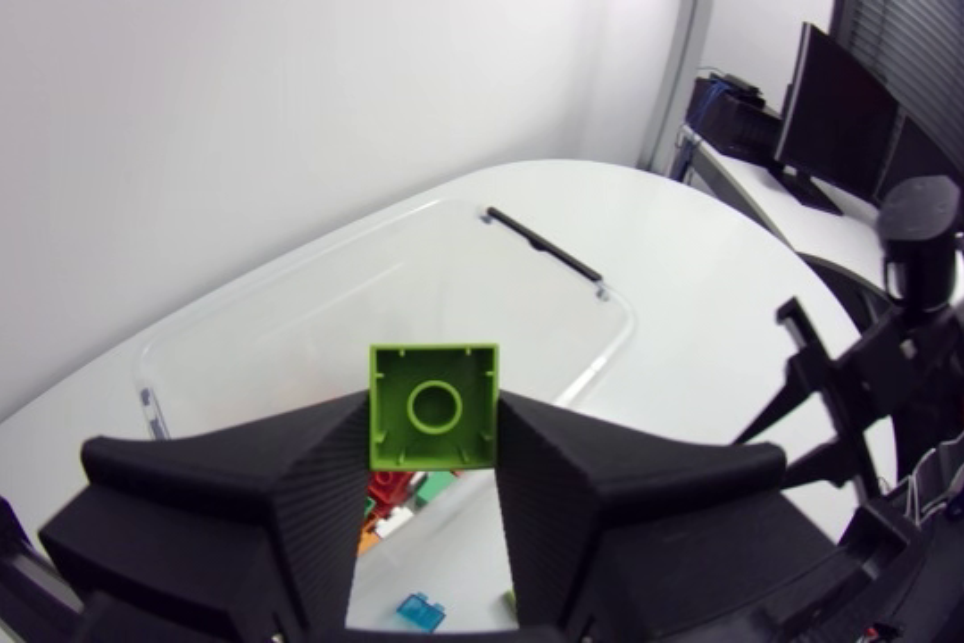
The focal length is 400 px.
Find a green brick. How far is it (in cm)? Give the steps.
Position in the image: (434, 406)
Opposite edges: (433, 345), (433, 470)
Apparent size = 470 - 345 = 125 px
True size ≈ 3.2 cm
Distance = focal length * true size / apparent size = 400 * 3.2 / 125 = 10.2 cm
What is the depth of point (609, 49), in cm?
84.1
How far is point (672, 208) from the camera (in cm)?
70.7
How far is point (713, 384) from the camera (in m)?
0.41
